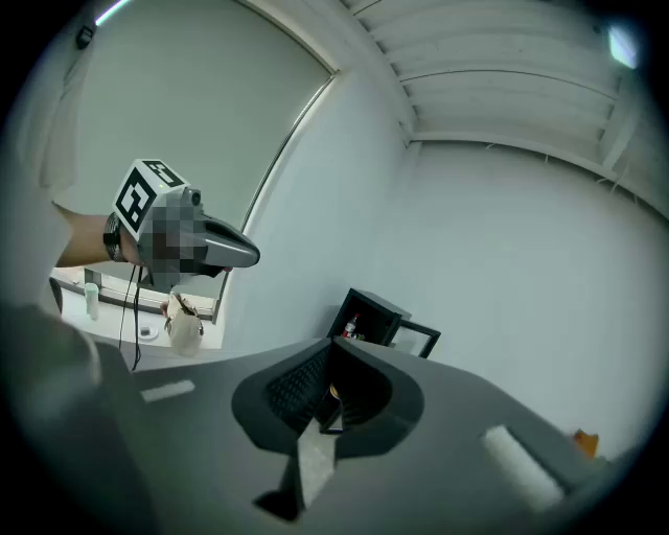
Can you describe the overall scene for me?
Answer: This is a wide fisheye view of a room with plain white walls and a white ceiling, seen past the dark jaws of a gripper. On the left, an arm reaches in near a large pale blind, with a grey device carrying black-and-white markers at the hand. A black box-like unit with its door open stands near the middle.
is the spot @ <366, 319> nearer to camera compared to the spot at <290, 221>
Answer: no
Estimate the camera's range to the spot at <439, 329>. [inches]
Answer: 39.0
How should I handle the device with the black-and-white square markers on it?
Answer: Hold it by its body and keep your fingers off the printed markers so they stay clean and visible.
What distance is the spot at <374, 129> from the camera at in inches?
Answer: 42.8
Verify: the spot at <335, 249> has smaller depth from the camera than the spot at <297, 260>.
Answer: no
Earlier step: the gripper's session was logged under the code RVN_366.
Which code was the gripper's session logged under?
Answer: The session was logged under the code RVN_366.
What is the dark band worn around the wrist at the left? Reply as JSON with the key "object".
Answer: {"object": "watch"}
